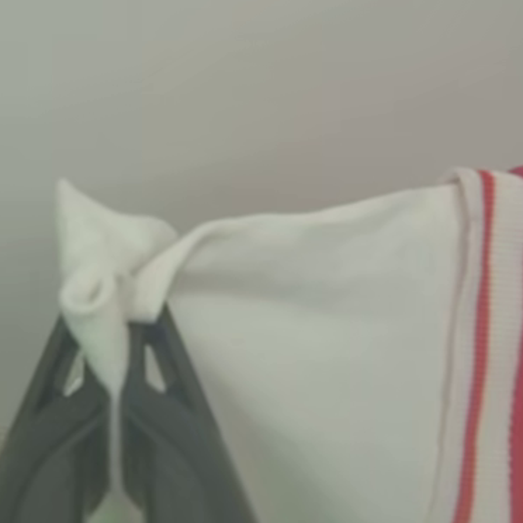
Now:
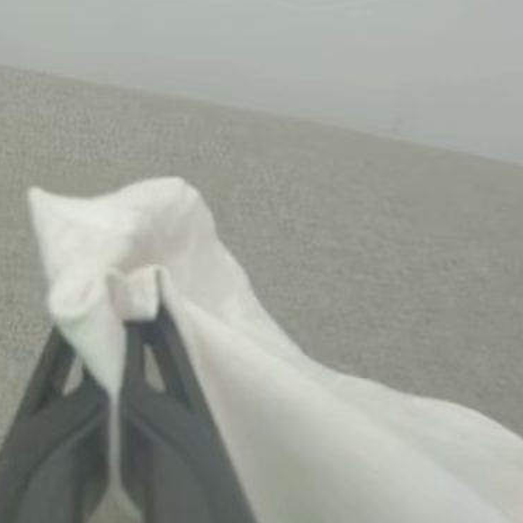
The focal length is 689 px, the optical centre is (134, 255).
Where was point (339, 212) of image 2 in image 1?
out of view
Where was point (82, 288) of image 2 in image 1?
moved
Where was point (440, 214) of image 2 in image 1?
out of view
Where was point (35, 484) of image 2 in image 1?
on the gripper
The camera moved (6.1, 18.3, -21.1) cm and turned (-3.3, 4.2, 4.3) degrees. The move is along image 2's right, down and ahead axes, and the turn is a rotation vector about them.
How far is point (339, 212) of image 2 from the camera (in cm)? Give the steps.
In image 1: out of view, so can't triangulate
Depth ≈ 32.7 cm
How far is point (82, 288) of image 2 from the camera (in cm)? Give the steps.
In image 1: it moved, so can't triangulate
Depth ≈ 8.7 cm
